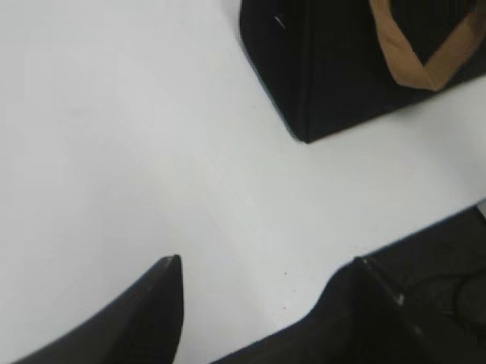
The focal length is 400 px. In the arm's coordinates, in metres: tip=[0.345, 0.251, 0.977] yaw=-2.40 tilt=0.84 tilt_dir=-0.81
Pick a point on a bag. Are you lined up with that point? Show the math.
Bag: pixel (341, 64)
Spot straight below the gripper: (268, 344)
Error right in the image ≈ 0.057 m
Error up in the image ≈ 0.193 m
Image right, in the arm's axes = (cos(yaw), sin(yaw)) = (cos(-2.40), sin(-2.40)) = (-0.737, -0.675)
Image up, in the arm's axes = (-sin(yaw), cos(yaw)) = (0.675, -0.737)
Move = error right * image right + error up * image up = 0.057 * (-0.737, -0.675) + 0.193 * (0.675, -0.737) = (0.088, -0.181) m
Target = tip + move = (0.345, 0.251) + (0.088, -0.181) = (0.433, 0.070) m
Distance to move = sqrt(0.088^2 + (-0.181)^2) = 0.201 m
Lined up (within 0.02 m)? 0.201 >= 0.02, so no
